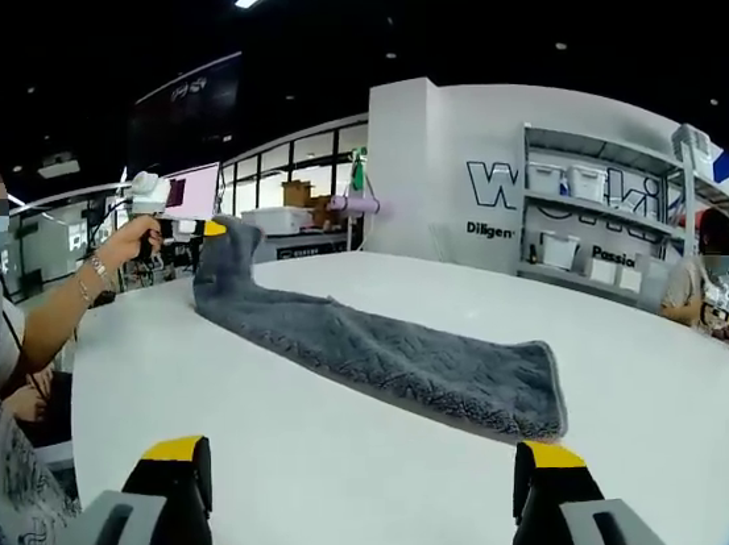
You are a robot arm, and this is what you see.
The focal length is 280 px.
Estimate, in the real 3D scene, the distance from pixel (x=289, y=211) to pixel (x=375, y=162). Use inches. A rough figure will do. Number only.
47
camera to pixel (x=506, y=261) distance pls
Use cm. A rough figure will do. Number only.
248
